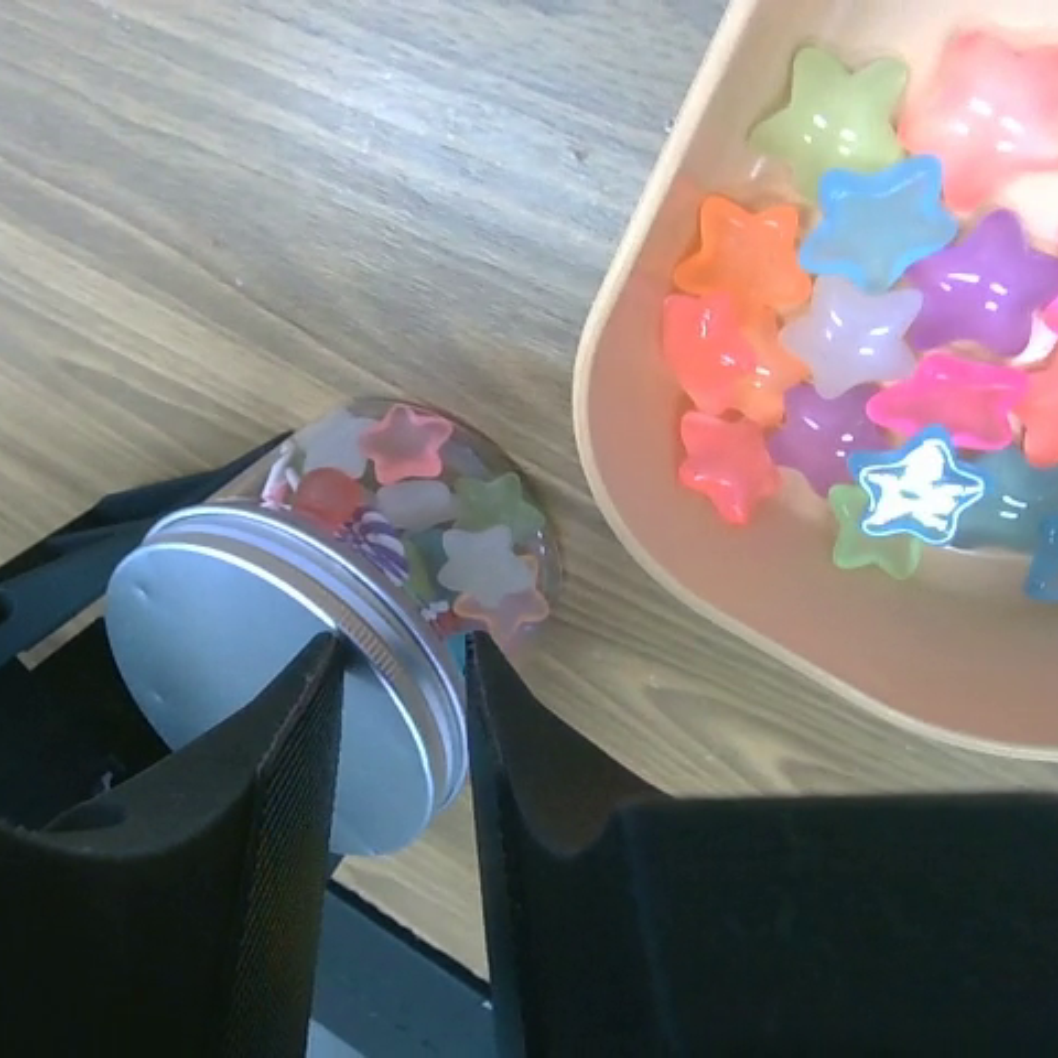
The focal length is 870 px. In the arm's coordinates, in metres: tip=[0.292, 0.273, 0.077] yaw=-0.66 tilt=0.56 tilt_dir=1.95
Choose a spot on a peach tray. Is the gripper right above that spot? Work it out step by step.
Peach tray: at (966, 662)
Going straight down, the gripper lands at: (436, 604)
Error right in the image ≈ 0.086 m
Error up in the image ≈ 0.003 m
Image right, in the arm's axes = (cos(yaw), sin(yaw)) = (cos(-0.66), sin(-0.66)) = (0.790, -0.613)
Image up, in the arm's axes = (-sin(yaw), cos(yaw)) = (0.613, 0.790)
Move = error right * image right + error up * image up = 0.086 * (0.790, -0.613) + 0.003 * (0.613, 0.790) = (0.070, -0.050) m
Goal = tip + move = (0.292, 0.273) + (0.070, -0.050) = (0.362, 0.223) m
Distance to move = sqrt(0.070^2 + (-0.050)^2) = 0.086 m
Lined up (within 0.02 m)? 0.086 >= 0.02, so no
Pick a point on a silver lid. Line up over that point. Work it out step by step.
Silver lid: at (225, 589)
Going straight down, the gripper lands at: (436, 604)
Error right in the image ≈ -0.036 m
Error up in the image ≈ 0.001 m
Image right, in the arm's axes = (cos(yaw), sin(yaw)) = (cos(-0.66), sin(-0.66)) = (0.790, -0.613)
Image up, in the arm's axes = (-sin(yaw), cos(yaw)) = (0.613, 0.790)
Move = error right * image right + error up * image up = -0.036 * (0.790, -0.613) + 0.001 * (0.613, 0.790) = (-0.028, 0.023) m
Goal = tip + move = (0.292, 0.273) + (-0.028, 0.023) = (0.264, 0.296) m
Distance to move = sqrt((-0.028)^2 + 0.023^2) = 0.036 m
Lined up to begin with (within 0.02 m)? 0.036 >= 0.02, so no
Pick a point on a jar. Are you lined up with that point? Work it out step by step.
Jar: at (389, 530)
Going straight down, the gripper lands at: (436, 604)
Error right in the image ≈ -0.018 m
Error up in the image ≈ 0.002 m
Image right, in the arm's axes = (cos(yaw), sin(yaw)) = (cos(-0.66), sin(-0.66)) = (0.790, -0.613)
Image up, in the arm's axes = (-sin(yaw), cos(yaw)) = (0.613, 0.790)
Move = error right * image right + error up * image up = -0.018 * (0.790, -0.613) + 0.002 * (0.613, 0.790) = (-0.013, 0.013) m
Goal = tip + move = (0.292, 0.273) + (-0.013, 0.013) = (0.279, 0.286) m
Distance to move = sqrt((-0.013)^2 + 0.013^2) = 0.018 m
Lined up (within 0.02 m)? 0.018 < 0.02, so yes
